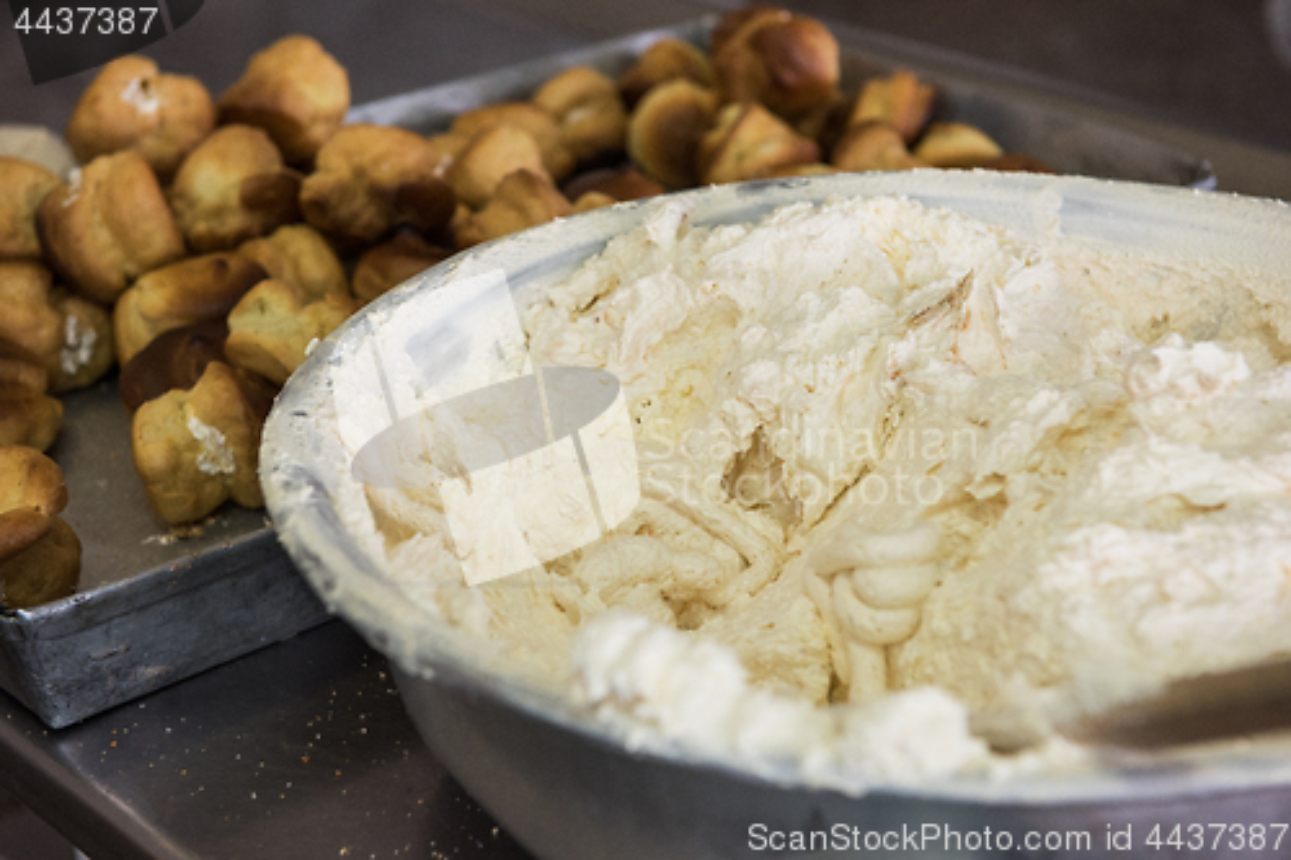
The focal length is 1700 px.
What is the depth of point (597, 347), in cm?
55.9
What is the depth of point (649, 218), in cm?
57.7
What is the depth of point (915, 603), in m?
0.450
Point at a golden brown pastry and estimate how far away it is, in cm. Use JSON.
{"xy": [200, 448], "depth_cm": 60.4}
